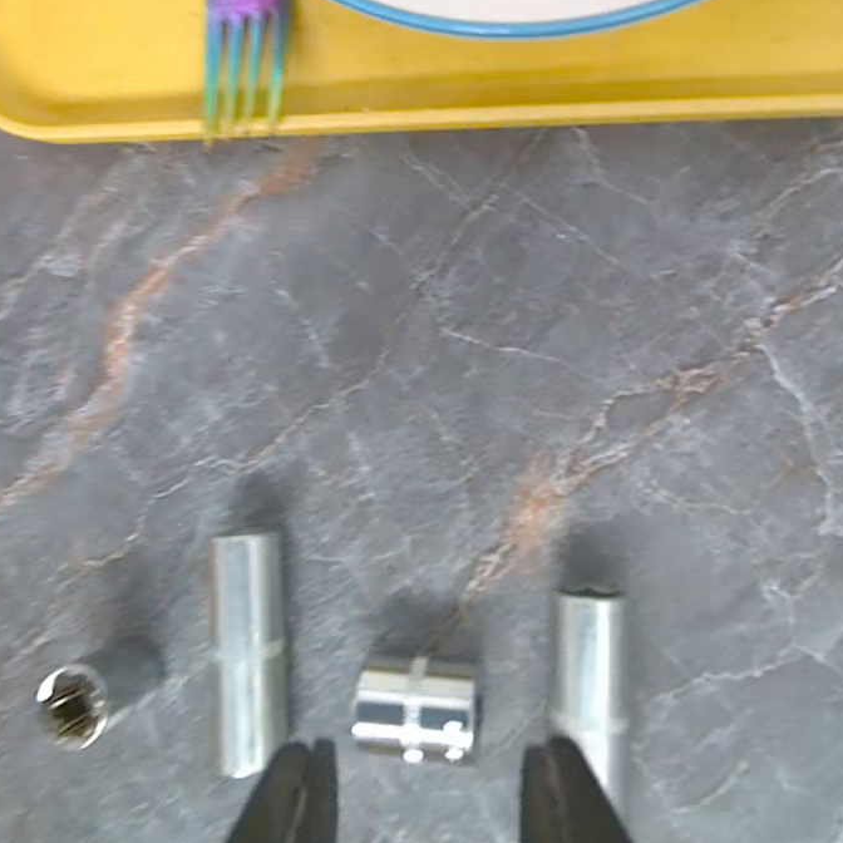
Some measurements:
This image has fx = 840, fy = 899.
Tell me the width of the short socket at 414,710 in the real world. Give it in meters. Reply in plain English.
A gripper closing on the short socket at 414,710 needs an opening of about 0.026 meters.
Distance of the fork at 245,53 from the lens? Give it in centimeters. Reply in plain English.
Measured from the camera, the fork at 245,53 is 21.5 centimeters away.
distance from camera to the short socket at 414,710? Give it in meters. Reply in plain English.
The short socket at 414,710 is at a depth of 0.176 meters.
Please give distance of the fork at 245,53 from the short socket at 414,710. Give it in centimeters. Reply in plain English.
The distance from the fork at 245,53 to the short socket at 414,710 is 15.1 centimeters.
